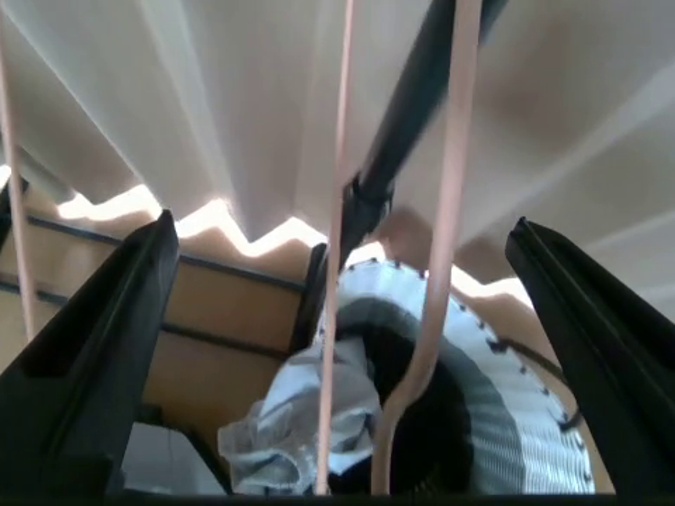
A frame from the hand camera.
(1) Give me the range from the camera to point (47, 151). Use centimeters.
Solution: Depth: 76.2 cm.
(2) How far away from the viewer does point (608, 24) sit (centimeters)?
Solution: 36.6 cm, roughly.
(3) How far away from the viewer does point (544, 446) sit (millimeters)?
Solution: Roughly 646 mm from the viewpoint.
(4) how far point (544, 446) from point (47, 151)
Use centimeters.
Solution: About 91.9 cm.
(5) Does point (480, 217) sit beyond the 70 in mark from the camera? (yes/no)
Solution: No
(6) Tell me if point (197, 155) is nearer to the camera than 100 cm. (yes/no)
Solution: Yes
